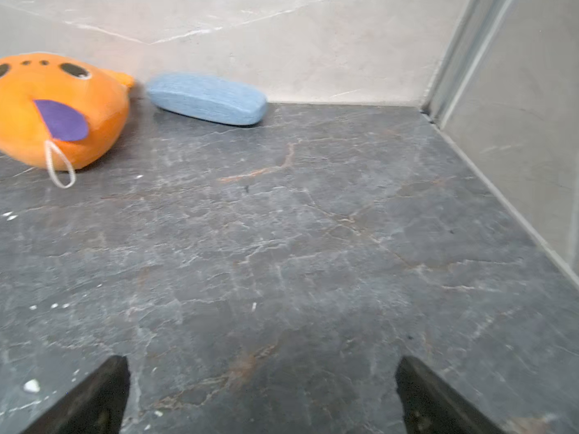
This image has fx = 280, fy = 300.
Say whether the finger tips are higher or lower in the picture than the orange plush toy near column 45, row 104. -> The finger tips are lower in the picture.
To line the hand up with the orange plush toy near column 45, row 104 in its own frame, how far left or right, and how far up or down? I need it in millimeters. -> Move 169 millimeters to the left and 61 millimeters up.
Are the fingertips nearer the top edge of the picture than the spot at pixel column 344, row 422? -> Yes.
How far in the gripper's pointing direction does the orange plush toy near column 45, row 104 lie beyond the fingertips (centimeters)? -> Around 15.6 centimeters forward.
